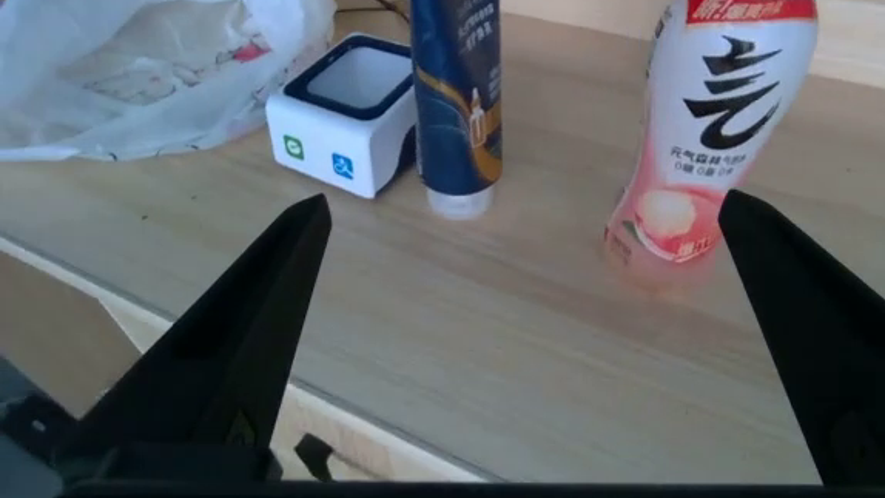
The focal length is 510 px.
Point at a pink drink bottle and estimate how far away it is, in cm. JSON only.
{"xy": [713, 122], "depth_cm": 20.7}
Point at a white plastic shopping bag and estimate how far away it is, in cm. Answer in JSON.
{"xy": [147, 45], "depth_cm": 54.3}
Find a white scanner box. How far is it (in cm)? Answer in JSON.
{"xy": [346, 139], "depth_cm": 34.0}
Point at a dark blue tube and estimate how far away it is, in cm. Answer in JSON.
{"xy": [460, 84], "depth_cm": 27.4}
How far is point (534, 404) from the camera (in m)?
0.268
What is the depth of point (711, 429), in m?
0.257
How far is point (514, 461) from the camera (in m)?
0.249
